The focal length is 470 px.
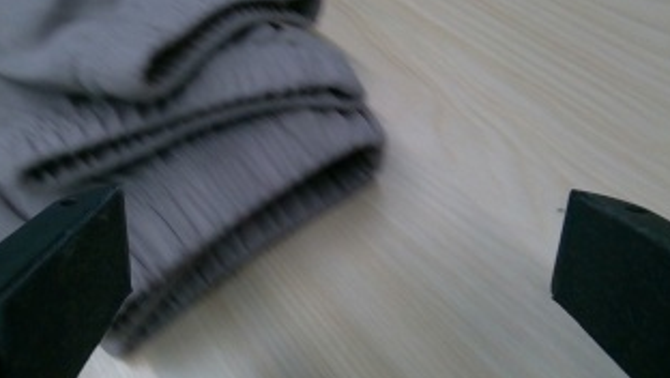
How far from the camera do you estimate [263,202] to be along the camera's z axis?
156 mm

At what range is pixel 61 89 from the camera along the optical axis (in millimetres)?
124

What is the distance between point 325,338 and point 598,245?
93mm

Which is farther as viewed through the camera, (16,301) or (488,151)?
(488,151)

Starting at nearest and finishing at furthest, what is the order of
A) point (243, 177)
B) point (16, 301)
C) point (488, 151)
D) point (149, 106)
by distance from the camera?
point (16, 301) < point (149, 106) < point (243, 177) < point (488, 151)

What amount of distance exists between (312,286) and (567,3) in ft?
0.60

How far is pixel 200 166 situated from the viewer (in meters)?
0.15

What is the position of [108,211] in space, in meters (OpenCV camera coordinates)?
(-0.037, 0.004, 0.073)

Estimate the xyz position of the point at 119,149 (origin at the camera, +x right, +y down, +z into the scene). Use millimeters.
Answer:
(-65, -12, 135)

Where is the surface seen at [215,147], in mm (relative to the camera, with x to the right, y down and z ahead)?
(-41, -14, 157)

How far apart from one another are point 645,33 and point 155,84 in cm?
21.1

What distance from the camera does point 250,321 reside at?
15.6 cm

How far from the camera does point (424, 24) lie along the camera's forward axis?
226 millimetres

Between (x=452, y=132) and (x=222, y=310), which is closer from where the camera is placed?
(x=222, y=310)

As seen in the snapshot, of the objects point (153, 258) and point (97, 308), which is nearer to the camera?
point (97, 308)

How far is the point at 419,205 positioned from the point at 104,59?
0.12 meters

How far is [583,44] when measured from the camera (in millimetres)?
214

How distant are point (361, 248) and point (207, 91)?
7.6 centimetres

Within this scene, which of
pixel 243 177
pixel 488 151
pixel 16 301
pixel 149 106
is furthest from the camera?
pixel 488 151

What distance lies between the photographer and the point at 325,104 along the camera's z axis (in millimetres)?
165

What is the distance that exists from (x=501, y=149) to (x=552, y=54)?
0.194 feet

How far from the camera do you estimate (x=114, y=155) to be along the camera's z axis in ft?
0.44

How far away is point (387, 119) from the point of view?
0.20m
